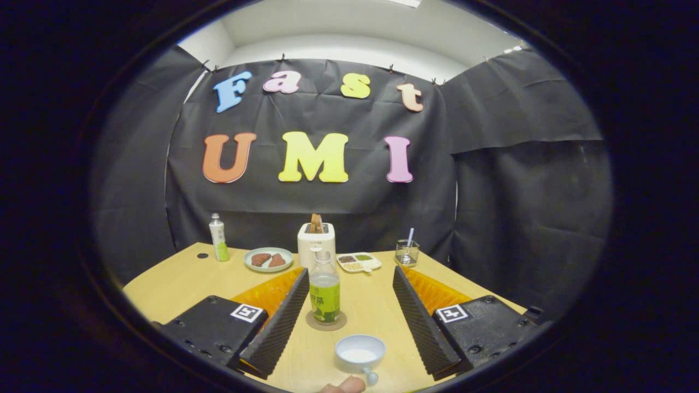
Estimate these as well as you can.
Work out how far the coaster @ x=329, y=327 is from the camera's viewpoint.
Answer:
The coaster @ x=329, y=327 sits about 27.6cm away.
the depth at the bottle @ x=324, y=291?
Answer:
Estimated at 28.4cm.
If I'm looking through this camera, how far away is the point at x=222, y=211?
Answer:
67.6cm.
